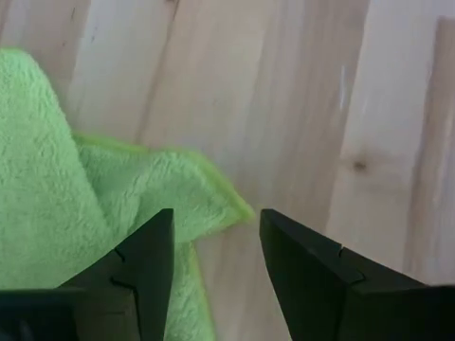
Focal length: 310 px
The estimated depth of the green towel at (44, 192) from the camera is 13.7 cm.
With the gripper as reference, the green towel sits to the left.
